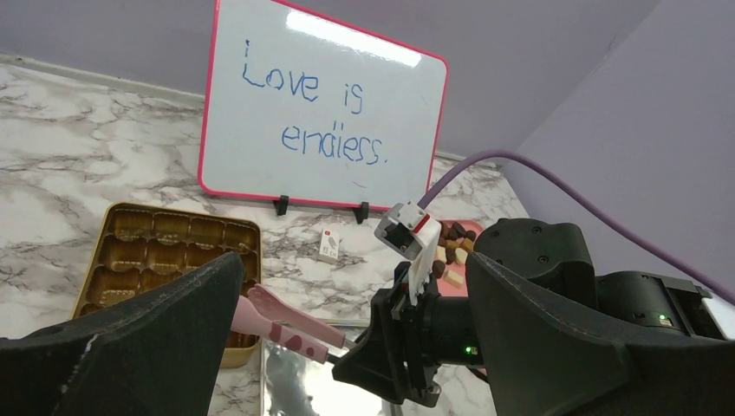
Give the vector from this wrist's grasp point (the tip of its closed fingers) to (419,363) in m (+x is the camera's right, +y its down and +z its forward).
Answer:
(0.047, 0.103, 0.154)

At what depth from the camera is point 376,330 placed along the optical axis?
12.38 inches

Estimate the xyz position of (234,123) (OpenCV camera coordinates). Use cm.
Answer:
(-20.3, -13.2, 55.5)

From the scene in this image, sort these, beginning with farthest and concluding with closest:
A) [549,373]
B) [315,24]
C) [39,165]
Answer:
1. [315,24]
2. [39,165]
3. [549,373]

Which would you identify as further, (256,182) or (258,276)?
(256,182)

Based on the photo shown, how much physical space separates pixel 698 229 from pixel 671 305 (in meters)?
0.635

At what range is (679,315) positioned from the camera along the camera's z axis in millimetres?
250

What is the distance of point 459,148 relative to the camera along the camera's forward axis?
40.83 inches

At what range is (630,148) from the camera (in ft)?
2.762

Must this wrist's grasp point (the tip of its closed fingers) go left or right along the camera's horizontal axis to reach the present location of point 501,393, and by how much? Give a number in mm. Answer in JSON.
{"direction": "right", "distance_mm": 46}

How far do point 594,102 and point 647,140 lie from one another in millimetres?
169

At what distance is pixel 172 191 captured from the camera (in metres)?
0.554

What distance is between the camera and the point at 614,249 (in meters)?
0.854

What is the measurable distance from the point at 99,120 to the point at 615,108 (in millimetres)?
1048

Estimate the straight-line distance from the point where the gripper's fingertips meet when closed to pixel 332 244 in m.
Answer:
0.468

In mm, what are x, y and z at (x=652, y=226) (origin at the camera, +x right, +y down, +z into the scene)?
(600, 30, 792)

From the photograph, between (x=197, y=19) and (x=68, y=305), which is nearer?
(x=68, y=305)

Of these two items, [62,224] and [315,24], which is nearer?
[62,224]

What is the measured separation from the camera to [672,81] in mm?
783

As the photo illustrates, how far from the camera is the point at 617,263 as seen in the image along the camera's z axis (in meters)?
0.843

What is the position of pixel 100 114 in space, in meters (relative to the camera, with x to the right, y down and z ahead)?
(-0.423, -0.153, 0.580)

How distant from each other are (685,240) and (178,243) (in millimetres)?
908

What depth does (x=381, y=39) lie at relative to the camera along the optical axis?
2.107ft

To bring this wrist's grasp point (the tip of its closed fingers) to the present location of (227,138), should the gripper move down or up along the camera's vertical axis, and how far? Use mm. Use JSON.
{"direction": "up", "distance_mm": 129}

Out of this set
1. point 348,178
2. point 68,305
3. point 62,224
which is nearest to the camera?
point 68,305

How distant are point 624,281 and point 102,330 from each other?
1.055ft

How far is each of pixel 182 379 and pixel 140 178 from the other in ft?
1.757
